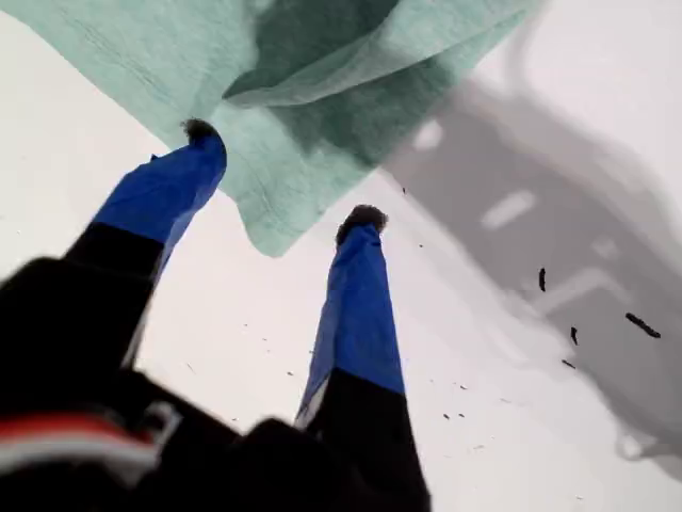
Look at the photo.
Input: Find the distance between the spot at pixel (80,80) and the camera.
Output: ~0.232 meters
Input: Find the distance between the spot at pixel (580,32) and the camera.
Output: ~0.145 meters
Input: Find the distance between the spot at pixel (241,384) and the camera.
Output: ~0.317 meters
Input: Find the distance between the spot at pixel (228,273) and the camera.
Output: ~0.264 meters
